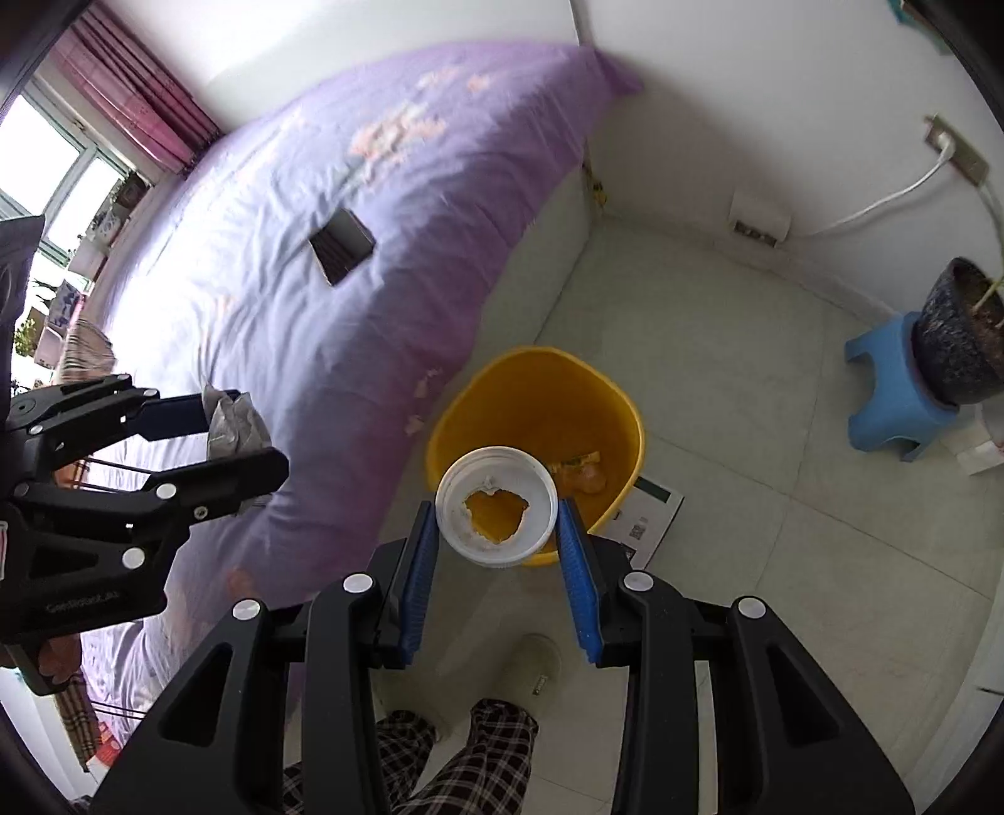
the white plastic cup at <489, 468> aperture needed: 1.5 inches.
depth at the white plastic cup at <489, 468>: 5.0 inches.
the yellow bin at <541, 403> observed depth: 22.0 inches.
